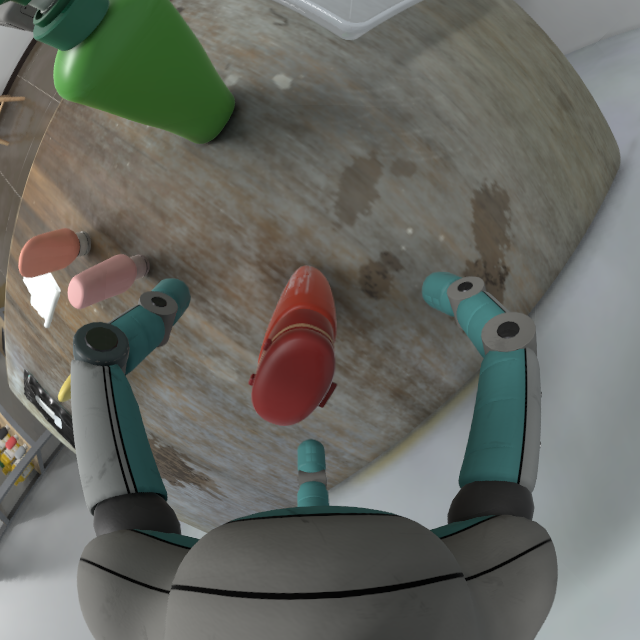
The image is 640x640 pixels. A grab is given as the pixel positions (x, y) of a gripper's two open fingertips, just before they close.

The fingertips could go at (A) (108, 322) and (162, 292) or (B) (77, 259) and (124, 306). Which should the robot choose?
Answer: B

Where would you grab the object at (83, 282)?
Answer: [[84, 267], [115, 297]]

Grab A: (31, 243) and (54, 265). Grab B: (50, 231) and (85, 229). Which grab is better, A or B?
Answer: A

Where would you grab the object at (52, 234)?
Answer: [[38, 290], [49, 217]]

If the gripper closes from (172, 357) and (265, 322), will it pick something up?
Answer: No

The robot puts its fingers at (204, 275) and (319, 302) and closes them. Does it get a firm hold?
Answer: No

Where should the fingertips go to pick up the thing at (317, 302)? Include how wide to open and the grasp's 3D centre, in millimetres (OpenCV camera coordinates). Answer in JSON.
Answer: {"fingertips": [[245, 339], [352, 365]], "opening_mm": 61, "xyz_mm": [-11, 18, 149]}

